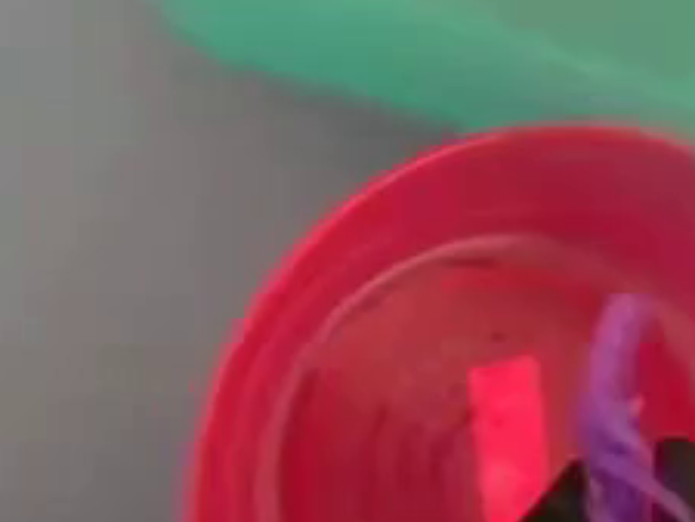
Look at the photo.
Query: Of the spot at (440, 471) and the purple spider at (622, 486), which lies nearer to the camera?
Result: purple spider at (622, 486)
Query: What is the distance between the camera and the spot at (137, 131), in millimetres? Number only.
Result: 186
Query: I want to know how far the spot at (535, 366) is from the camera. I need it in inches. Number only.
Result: 7.4
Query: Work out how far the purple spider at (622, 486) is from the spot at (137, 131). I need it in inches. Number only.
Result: 4.7
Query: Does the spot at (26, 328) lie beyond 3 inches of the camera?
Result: Yes.
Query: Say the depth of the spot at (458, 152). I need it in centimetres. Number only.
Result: 14.4
